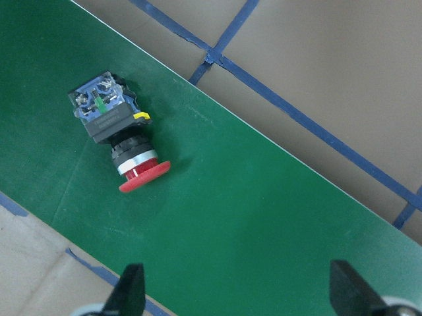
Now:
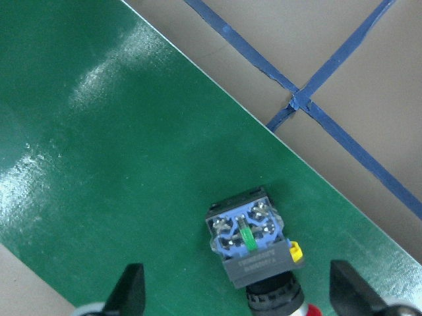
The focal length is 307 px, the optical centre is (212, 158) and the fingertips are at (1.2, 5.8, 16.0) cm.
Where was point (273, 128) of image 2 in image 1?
[194, 81]
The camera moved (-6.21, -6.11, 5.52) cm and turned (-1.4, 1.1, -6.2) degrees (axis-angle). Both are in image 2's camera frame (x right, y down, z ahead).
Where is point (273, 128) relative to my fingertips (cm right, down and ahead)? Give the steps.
Same point in image 1: (194, 81)
Lens distortion: small
Without the rotation = (194, 81) rotated by (1.4, -1.1, 6.2) degrees = (197, 71)
Disparity in x = 197 - 273 = -76 px
Pixels from centre = 197 - 212 = -15 px
Depth = (focal length * move right - pixels from centre * move ahead) / disparity = (307 * (-6.21) - (-15) * 5.52) / (-76) = (-1906.47 - (-82.8)) / (-76) = -1823.67 / (-76) = 24.0 cm
Right of the camera = (x - centre x) * depth / focal length = (273 - 212) * 24.0 / 307 = 4.8 cm
Down from the camera = (y - centre y) * depth / focal length = (128 - 158) * 24.0 / 307 = -2.3 cm
Offset = (right, down, depth) - fingertips = (4.8, -2.3, 24.0) - (1.2, 5.8, 16.0) = (3.6, -8.1, 8.0) cm
Between the fingers? no
